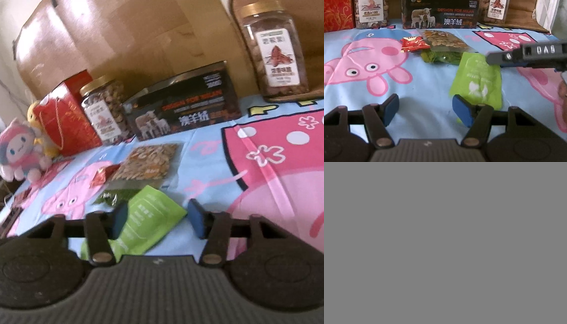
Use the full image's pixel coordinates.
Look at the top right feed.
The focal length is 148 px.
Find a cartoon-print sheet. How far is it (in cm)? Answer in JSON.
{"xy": [324, 105], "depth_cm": 13.9}
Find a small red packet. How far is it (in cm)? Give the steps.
Location: (414, 43)
Endpoints: (401, 45), (426, 43)
Size in pixels = sqrt((426 - 401)**2 + (45 - 43)**2) = 25 px
True size ~ 4.0 cm
Depth = focal length * true size / size in pixels = 148 * 4.0 / 25 = 23.7 cm
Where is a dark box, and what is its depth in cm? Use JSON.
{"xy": [440, 10], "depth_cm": 34.3}
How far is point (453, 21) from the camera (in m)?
0.36
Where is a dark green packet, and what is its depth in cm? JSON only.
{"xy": [440, 57], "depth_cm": 21.9}
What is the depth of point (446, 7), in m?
0.34
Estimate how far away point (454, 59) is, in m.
0.22
